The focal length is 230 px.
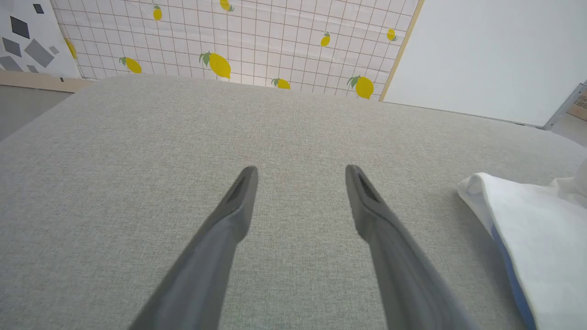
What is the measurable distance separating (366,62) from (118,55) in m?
0.98

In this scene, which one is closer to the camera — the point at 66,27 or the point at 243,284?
the point at 243,284

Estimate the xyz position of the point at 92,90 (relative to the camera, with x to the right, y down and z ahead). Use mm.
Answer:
(-327, -109, 354)

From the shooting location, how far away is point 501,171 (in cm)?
31.0

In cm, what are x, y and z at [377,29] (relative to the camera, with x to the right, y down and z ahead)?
(30.7, -46.6, 80.5)

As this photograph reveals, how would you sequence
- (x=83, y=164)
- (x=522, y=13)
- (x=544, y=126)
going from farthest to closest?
(x=544, y=126) > (x=522, y=13) > (x=83, y=164)

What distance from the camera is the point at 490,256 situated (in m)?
0.20

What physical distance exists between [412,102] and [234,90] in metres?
1.09

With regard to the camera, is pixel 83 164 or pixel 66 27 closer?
pixel 83 164

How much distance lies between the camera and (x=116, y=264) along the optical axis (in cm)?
15.7

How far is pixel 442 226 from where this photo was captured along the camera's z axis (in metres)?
0.22

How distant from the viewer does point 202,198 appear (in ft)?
0.69

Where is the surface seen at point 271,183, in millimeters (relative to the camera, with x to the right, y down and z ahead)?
(-23, 27, 236)

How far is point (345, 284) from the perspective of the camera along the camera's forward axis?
0.555 ft

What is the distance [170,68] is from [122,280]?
942mm

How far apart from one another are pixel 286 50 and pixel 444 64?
777 mm

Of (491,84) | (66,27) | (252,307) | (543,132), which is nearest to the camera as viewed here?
(252,307)

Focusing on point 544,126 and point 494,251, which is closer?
point 494,251

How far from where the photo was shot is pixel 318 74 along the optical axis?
915 mm

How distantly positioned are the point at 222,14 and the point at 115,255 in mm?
845

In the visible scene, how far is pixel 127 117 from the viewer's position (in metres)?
0.29

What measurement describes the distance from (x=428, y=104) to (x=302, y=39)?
795mm

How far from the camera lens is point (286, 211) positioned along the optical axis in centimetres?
21.2
